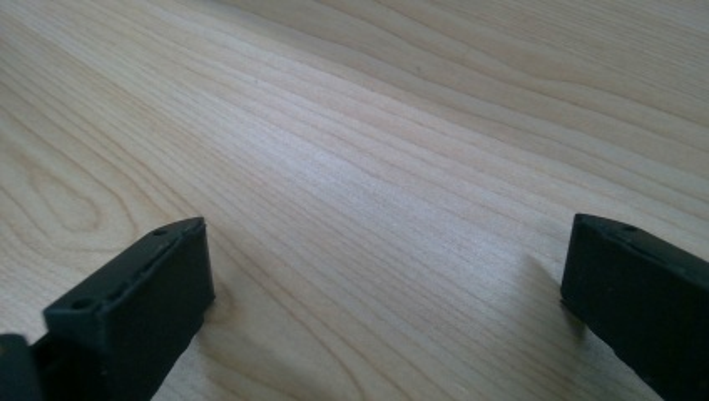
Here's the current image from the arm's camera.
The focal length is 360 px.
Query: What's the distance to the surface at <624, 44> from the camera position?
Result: 13.7 cm.
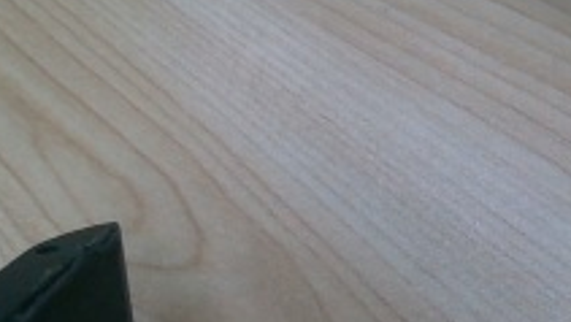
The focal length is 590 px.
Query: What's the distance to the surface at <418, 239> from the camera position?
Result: 10.1 cm.
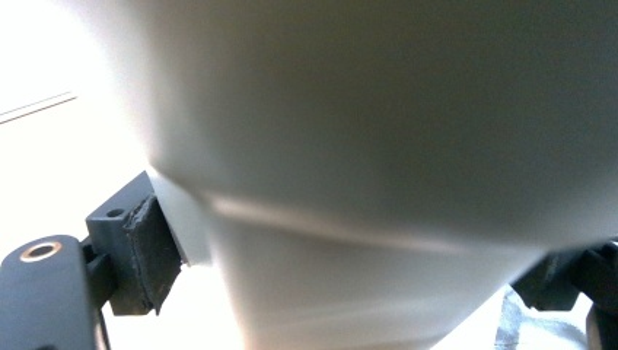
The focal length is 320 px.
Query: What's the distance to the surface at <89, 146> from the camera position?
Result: 20.0 cm.
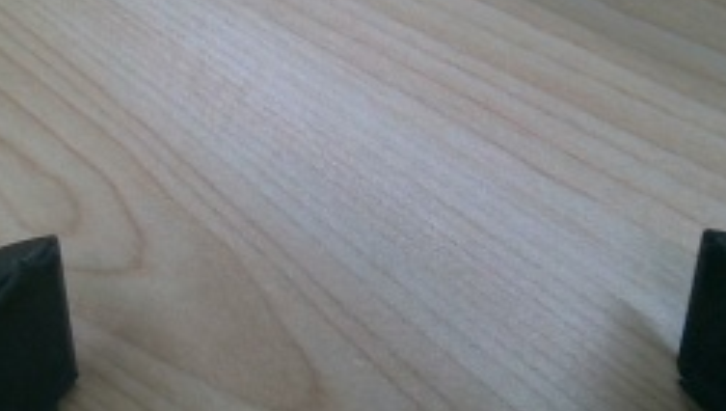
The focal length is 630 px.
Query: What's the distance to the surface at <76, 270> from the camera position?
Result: 10.0 cm.
